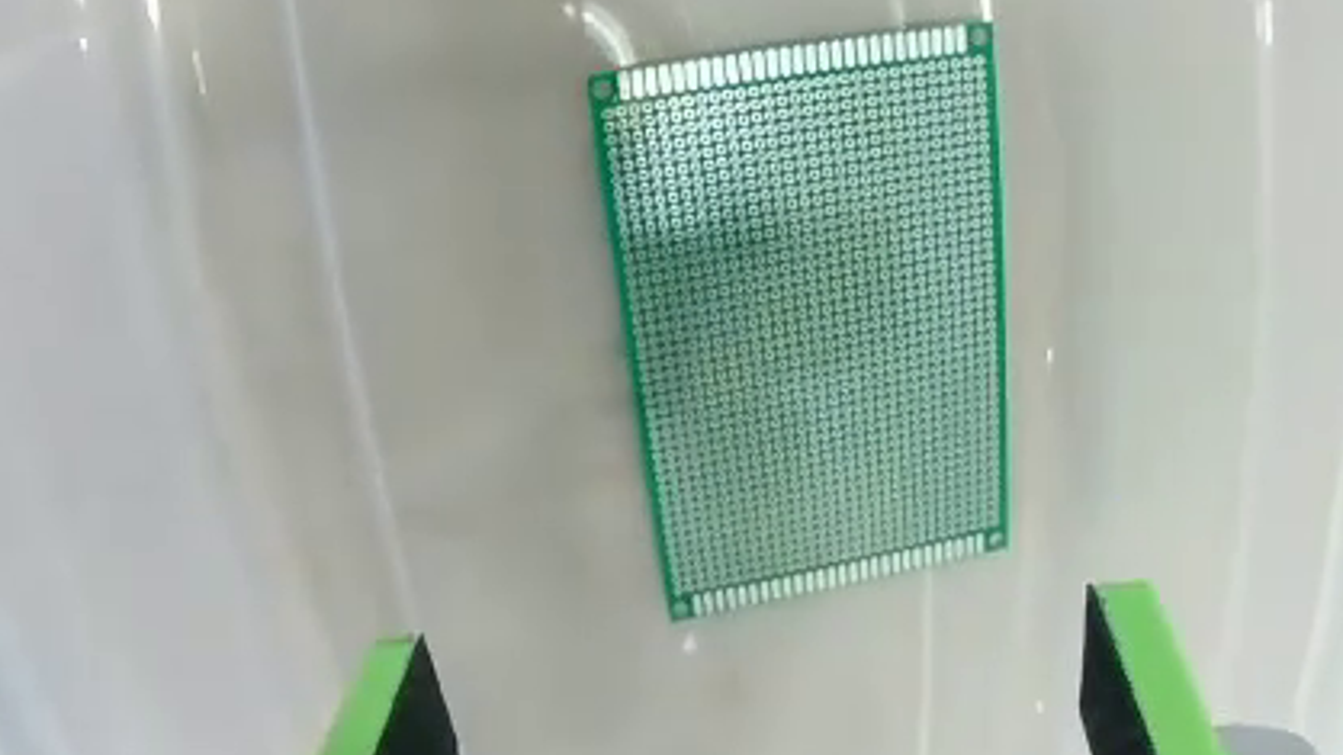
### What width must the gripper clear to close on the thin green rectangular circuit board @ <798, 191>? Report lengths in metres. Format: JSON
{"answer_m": 0.081}

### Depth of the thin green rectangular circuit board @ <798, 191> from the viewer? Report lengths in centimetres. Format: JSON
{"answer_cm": 22.9}

